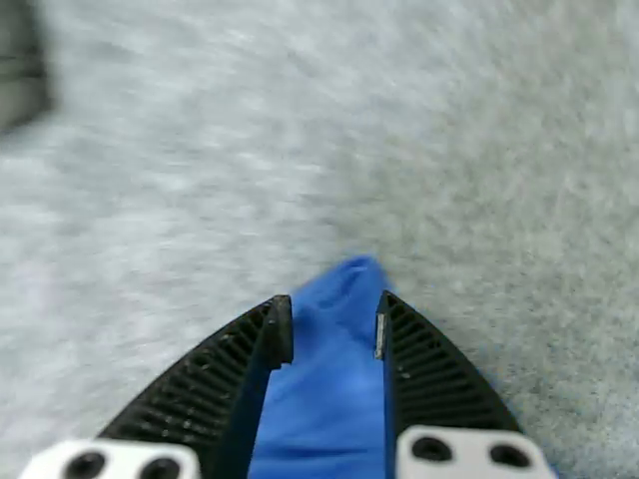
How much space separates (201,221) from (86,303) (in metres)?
0.049

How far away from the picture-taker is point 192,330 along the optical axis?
0.157 metres

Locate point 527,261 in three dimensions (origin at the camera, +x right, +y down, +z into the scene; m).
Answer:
(0.072, 0.009, 0.149)

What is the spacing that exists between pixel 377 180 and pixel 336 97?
0.097ft

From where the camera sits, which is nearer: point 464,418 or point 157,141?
point 464,418

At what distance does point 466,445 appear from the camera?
74 mm

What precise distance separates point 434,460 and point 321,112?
10.7 cm

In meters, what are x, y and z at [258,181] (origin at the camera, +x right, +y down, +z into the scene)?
(-0.016, -0.018, 0.150)

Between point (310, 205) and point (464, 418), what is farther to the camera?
point (310, 205)

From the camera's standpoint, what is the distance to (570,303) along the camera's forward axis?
150mm

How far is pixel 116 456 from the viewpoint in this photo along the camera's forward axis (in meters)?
0.072

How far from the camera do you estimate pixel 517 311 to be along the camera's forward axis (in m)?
0.151

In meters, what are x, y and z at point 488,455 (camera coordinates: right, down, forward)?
(0.029, 0.035, 0.073)

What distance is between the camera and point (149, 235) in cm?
15.3

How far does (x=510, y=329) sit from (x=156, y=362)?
12.1 centimetres

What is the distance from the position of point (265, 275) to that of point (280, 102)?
0.058 metres

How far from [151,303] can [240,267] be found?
33 millimetres

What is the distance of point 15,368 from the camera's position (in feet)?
0.521

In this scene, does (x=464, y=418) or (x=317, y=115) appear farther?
(x=317, y=115)

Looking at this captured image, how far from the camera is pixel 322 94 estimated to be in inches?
5.76

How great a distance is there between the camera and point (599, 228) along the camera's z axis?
5.74 inches
